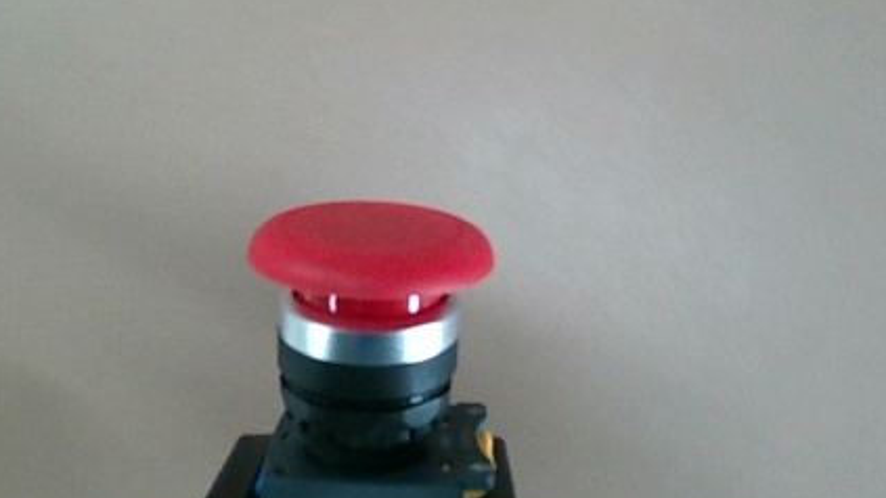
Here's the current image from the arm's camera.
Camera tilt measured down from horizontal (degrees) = 86
